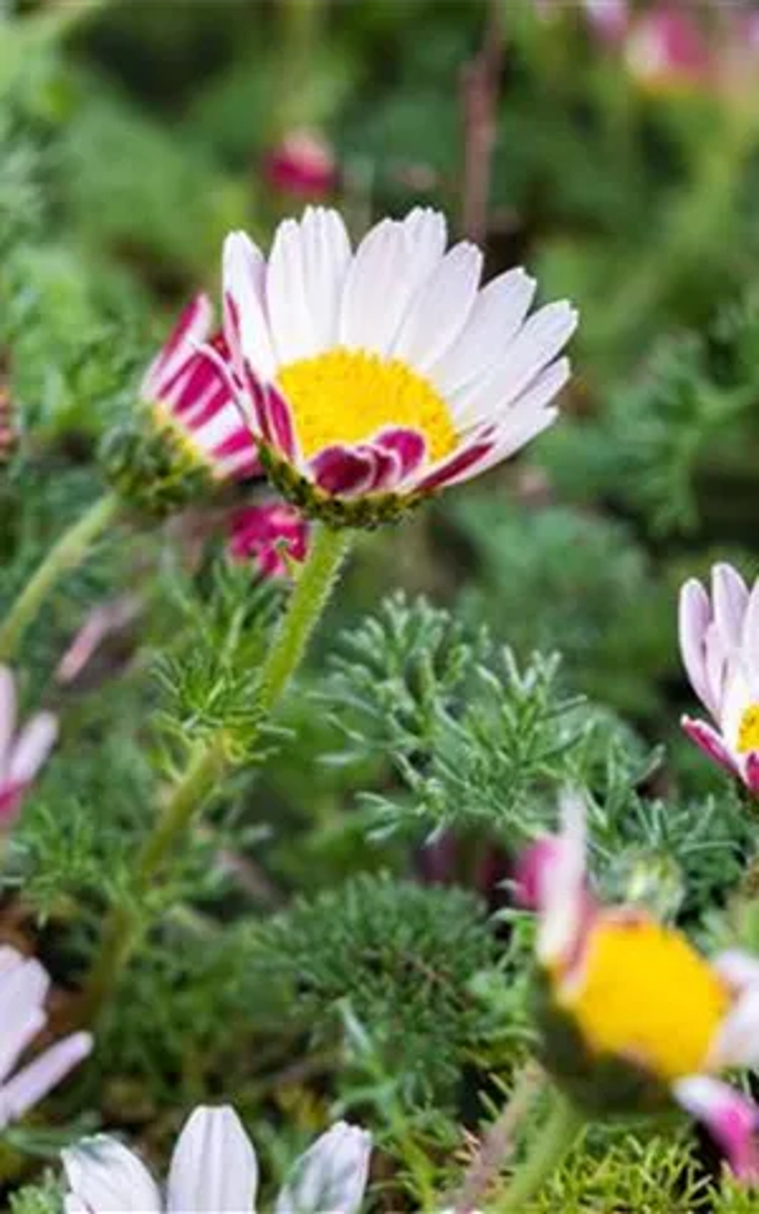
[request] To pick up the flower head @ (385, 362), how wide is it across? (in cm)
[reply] I'd put it at 3.7 centimeters.
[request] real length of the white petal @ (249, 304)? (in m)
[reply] That's around 0.016 meters.
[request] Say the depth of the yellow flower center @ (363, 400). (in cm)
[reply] Roughly 45.3 centimeters from the viewpoint.
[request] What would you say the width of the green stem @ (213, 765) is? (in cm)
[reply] Somewhere near 0.3 centimeters.
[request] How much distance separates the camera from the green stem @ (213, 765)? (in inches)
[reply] Around 18.5 inches.
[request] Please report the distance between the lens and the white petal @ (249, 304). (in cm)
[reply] Around 44.8 centimeters.
